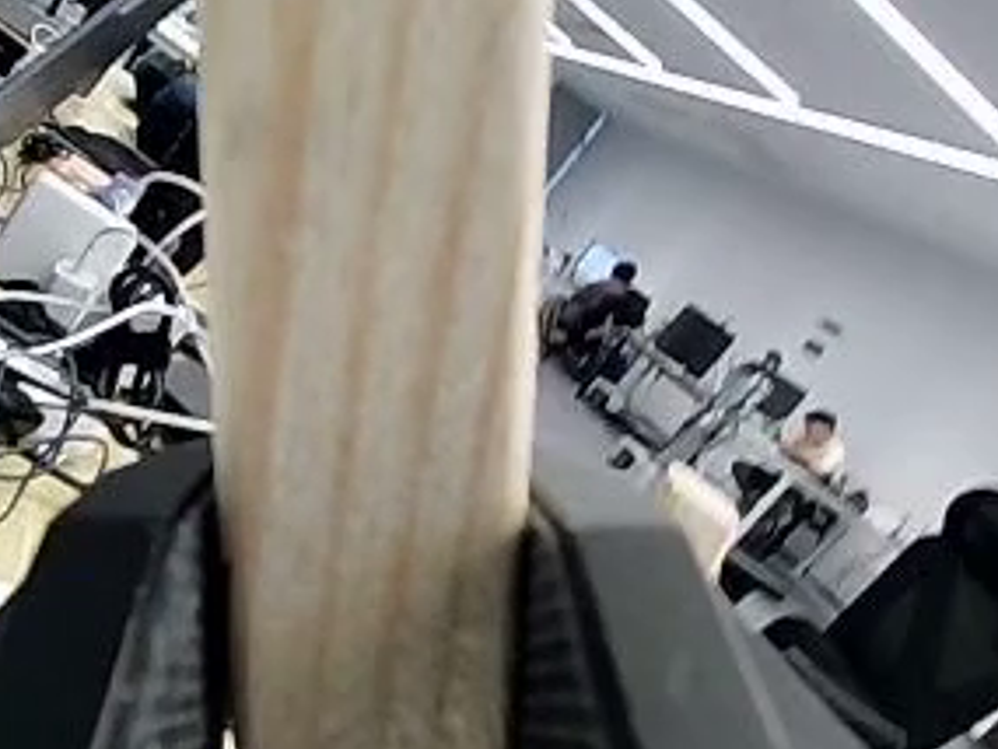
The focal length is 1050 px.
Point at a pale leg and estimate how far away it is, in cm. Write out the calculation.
Position in the image: (355, 239)
Opposite edges: (225, 554), (516, 554)
Span in the image = 516 - 225 = 291 px
Actual span ≈ 2.2 cm
Depth = focal length × actual span / span in the image = 1050 × 2.2 / 291 = 7.9 cm
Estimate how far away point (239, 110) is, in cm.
7.2
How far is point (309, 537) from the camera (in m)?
0.078
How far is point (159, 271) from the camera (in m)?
0.677
